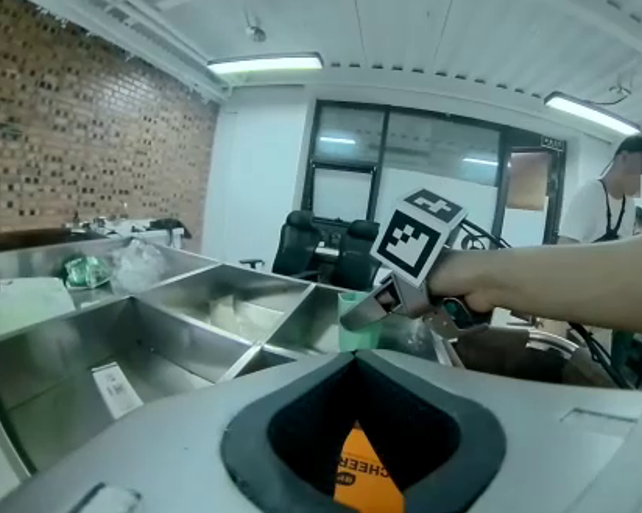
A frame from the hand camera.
- How far away does the spot at (144, 119) sit from the point where this was shot in metres? Leave out the unit.
= 1.90
- Any idea how far the spot at (332, 208) is from the spot at (379, 105) in metres? Leave out the unit.
= 1.49
- How far from the camera would you say the spot at (379, 105) is in metres? Leave out the unit.
= 2.56
- Range to the spot at (303, 80) in metres? Leave out the unit.
= 2.33
- Range to the spot at (324, 226) in metres? Leave out the unit.
= 3.02
- How far away from the viewer does the spot at (332, 208) sit in metres? Leave out the unit.
= 3.03
- depth from camera for the spot at (441, 141)
Use metres. Leave out the unit.
= 2.49
- Give the depth of the spot at (494, 164) relative to the camera. Use metres. Leave out the unit.
= 2.38
